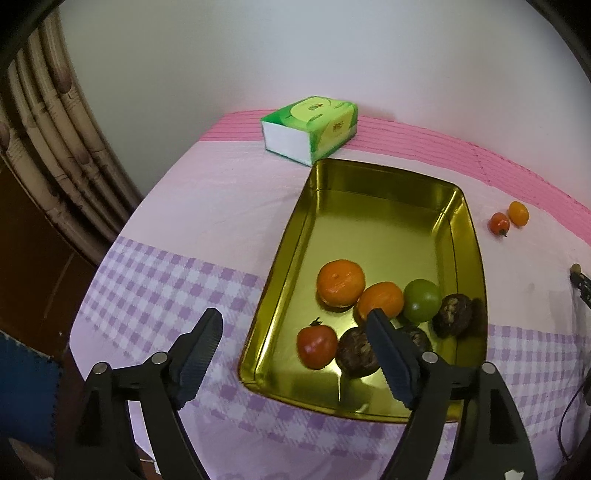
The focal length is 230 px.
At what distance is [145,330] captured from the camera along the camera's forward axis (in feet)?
0.637

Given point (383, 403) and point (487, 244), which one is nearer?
point (383, 403)

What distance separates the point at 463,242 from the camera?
189 mm

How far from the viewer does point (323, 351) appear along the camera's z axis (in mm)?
151

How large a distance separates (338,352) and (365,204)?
17.2 centimetres

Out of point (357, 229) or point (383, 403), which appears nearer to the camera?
point (383, 403)

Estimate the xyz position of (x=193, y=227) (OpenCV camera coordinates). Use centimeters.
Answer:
(-12.7, -3.0, 26.5)

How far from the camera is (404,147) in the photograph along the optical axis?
32.8 centimetres

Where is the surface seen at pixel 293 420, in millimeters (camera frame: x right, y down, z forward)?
(-1, 134, 144)

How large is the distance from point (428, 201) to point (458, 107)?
0.947ft

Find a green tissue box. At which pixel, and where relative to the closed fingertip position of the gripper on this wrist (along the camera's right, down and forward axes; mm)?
(311, 127), offset (22, -193, 132)

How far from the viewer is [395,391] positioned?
0.230 feet

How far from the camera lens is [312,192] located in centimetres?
24.4

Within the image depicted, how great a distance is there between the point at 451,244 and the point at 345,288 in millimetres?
149

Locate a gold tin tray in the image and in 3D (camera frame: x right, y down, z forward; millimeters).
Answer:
(369,229), at (81, -23, 236)

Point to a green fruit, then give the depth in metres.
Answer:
(422,301), 0.158 metres

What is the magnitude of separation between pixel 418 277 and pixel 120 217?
1.145 metres

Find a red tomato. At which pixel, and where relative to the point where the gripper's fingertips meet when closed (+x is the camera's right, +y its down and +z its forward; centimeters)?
(317, 347), offset (1.6, 3.4, 2.2)

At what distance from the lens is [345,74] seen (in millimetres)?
338

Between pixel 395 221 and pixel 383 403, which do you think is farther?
pixel 395 221

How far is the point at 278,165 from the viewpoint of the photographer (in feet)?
1.038
